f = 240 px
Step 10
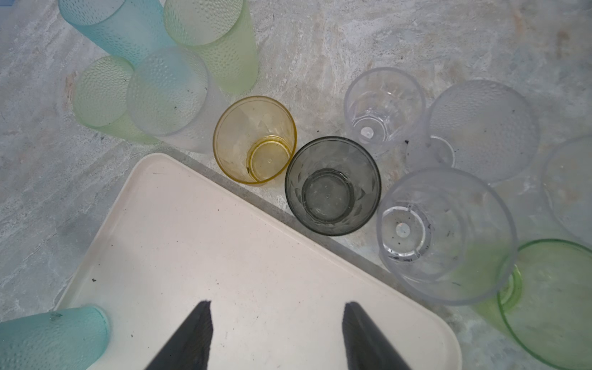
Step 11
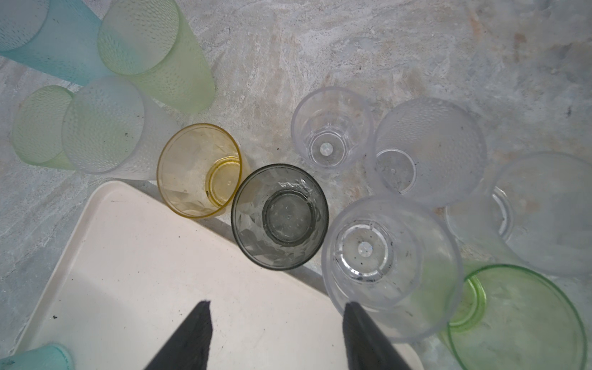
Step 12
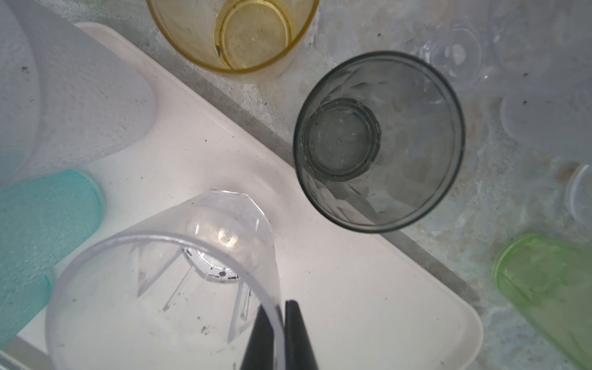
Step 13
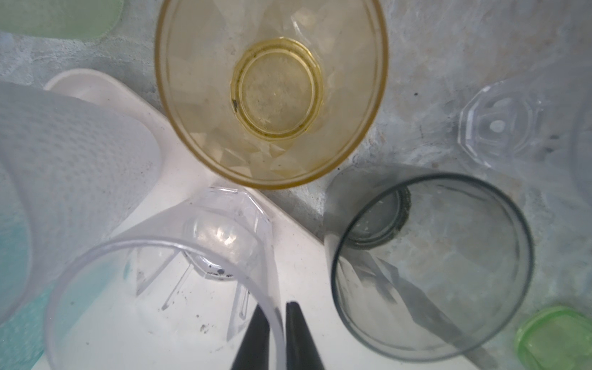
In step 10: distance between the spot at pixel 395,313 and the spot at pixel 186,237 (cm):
22.9
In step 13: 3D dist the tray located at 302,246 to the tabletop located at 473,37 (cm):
16.1
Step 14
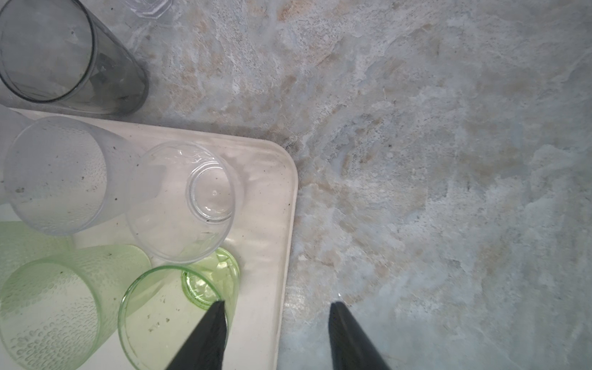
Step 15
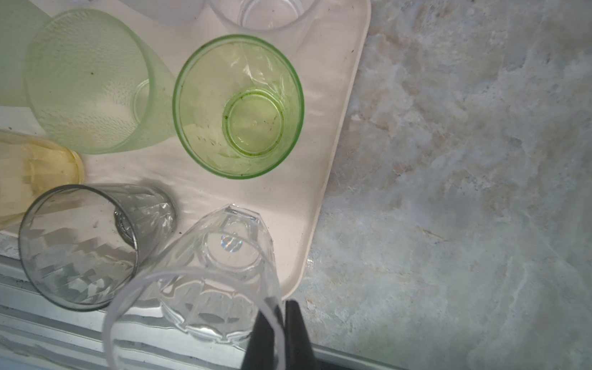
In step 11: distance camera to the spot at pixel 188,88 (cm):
22.8
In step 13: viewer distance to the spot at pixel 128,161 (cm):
10.8
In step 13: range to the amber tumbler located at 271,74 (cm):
14.6
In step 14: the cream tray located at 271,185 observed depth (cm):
22.9
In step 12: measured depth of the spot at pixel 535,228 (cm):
20.3
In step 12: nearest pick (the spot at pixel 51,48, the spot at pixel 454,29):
spot at pixel 51,48
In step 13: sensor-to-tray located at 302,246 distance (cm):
17.4
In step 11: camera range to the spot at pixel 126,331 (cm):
25.2
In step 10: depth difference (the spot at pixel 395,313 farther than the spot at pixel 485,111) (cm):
4.6
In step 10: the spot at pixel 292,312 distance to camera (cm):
25.0
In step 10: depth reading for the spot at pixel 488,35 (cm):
27.8
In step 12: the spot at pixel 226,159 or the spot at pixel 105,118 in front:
spot at pixel 105,118
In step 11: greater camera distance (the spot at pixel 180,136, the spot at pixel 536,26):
spot at pixel 536,26
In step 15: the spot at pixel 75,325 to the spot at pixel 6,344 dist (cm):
7.5
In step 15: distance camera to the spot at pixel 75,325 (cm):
22.7
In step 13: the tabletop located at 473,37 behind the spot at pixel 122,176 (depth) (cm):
4.6
